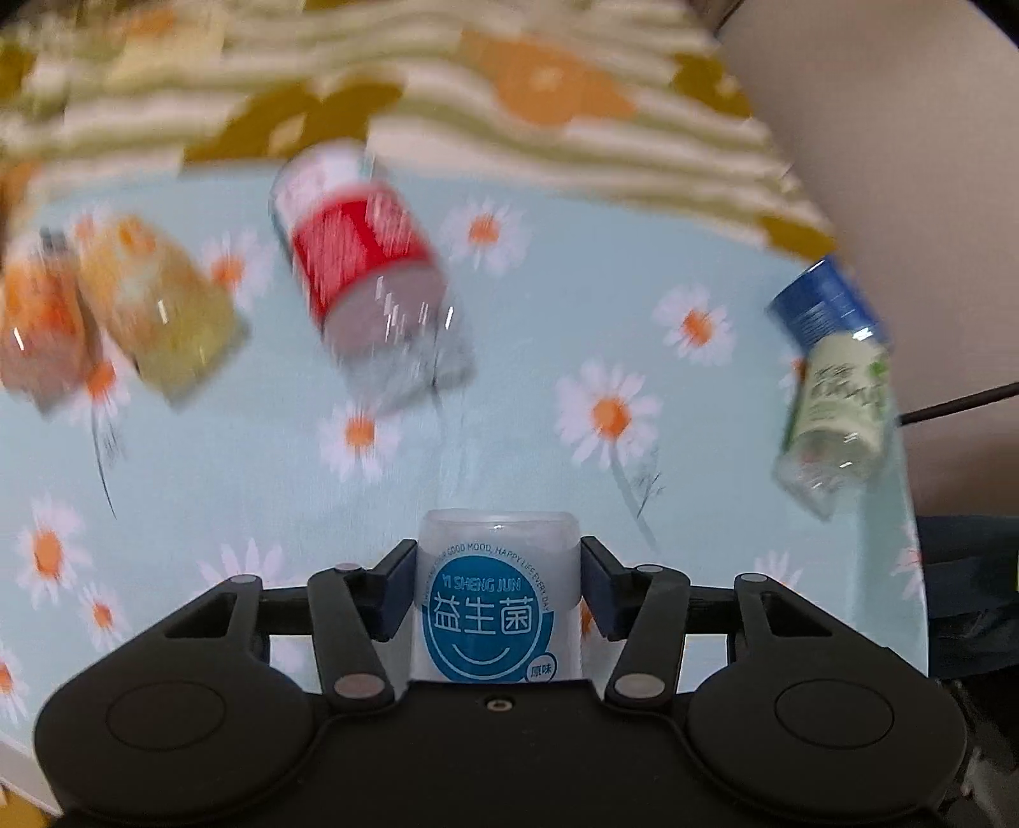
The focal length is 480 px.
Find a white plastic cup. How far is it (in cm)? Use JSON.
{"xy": [497, 588], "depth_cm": 12.0}
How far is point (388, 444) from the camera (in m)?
0.21
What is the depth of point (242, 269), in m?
0.22
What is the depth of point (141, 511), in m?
0.18
